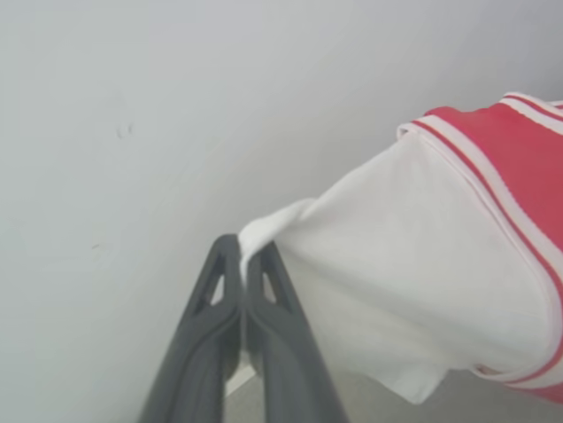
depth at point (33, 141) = 39.6 centimeters.
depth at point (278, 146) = 50.5 centimeters.
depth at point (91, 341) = 48.0 centimeters.
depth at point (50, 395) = 47.4 centimeters.
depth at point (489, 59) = 54.9 centimeters.
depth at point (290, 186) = 53.0 centimeters.
